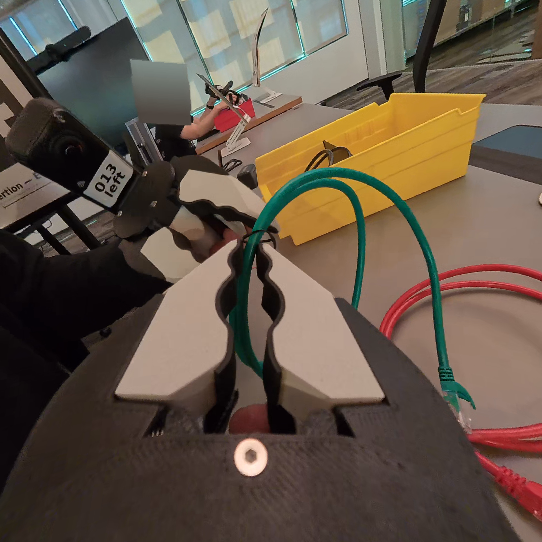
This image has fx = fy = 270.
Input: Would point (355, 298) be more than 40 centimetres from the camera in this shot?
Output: No
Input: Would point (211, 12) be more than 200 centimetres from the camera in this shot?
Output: Yes
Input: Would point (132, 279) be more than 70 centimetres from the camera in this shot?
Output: No
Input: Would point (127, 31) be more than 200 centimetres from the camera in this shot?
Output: Yes
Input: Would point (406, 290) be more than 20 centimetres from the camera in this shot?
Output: Yes
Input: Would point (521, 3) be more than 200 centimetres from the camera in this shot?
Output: Yes
